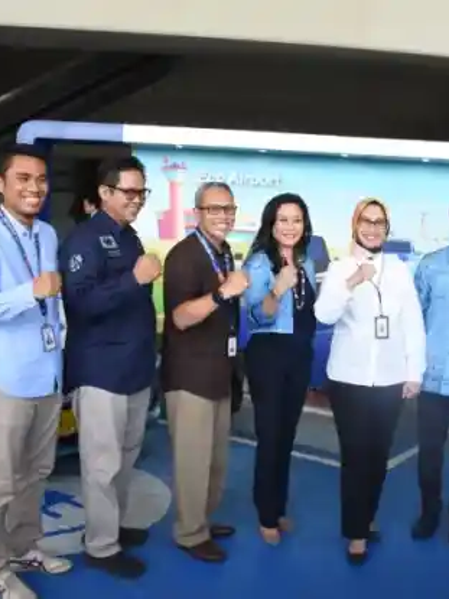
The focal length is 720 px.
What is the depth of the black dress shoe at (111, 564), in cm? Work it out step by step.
Opposite edges: (86, 552), (144, 572)
True size parallel to the image plane ≈ 24.5 cm
Apparent size = √((144 - 86)² + (572 - 552)²) = 61 px
Distance from the camera = focal length × true size / apparent size = 720 × 24.5 / 61 = 289.2 cm
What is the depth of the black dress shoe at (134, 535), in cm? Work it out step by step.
Opposite edges: (119, 533), (148, 536)
True size parallel to the image plane ≈ 12.9 cm
Apparent size = √((148 - 119)² + (536 - 533)²) = 29 px
Distance from the camera = focal length × true size / apparent size = 720 × 12.9 / 29 = 320.3 cm
